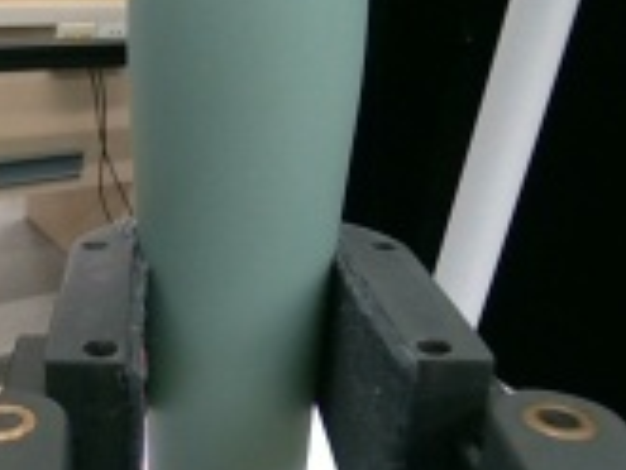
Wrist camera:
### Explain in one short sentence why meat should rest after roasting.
Resting lets the juices redistribute so the meat stays moist when cut.

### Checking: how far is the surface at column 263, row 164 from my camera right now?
It's roughly 8.5 cm from the lens.

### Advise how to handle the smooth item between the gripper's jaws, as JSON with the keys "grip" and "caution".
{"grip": "close both jaws evenly on its sides with moderate force", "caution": "its smooth surface may slip, so lift slowly"}

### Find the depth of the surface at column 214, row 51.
It's roughly 8.0 cm from the lens.

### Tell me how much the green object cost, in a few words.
Can't tell from the photo.

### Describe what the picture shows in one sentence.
A smooth, muted green object stands between two dark gripper jaws, with a white pole-like shape against a black background on the right and a blurry beige area with dangling cables on the left.

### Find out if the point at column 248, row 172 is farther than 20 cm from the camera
Nope.

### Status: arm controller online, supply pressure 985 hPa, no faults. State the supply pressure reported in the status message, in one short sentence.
The supply pressure is 985 hPa.

